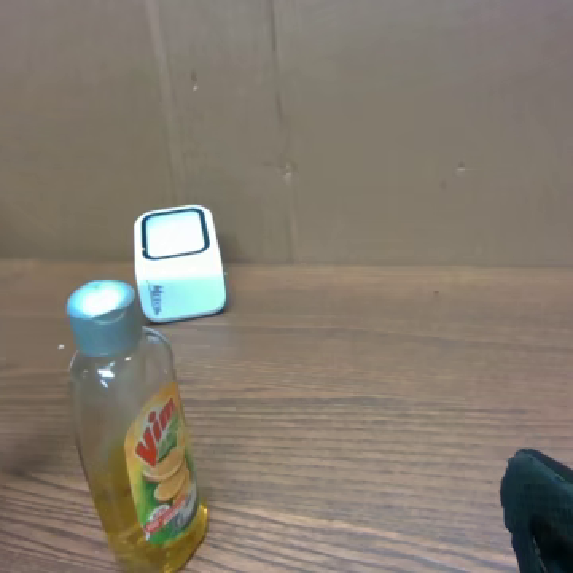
Q1. State whether the bottle at (128, 408) appears left or right of the gripper. Use a full sentence.
A1. The lateral correction needed for the bottle at (128, 408) is to the left.

Q2. Along the approach vector, what's the offset from the TCP to the bottle at (128, 408)? Use a full sentence.
A2. In the pointing direction, the distance still to close between the jaws and the bottle at (128, 408) is 12.0 centimeters.

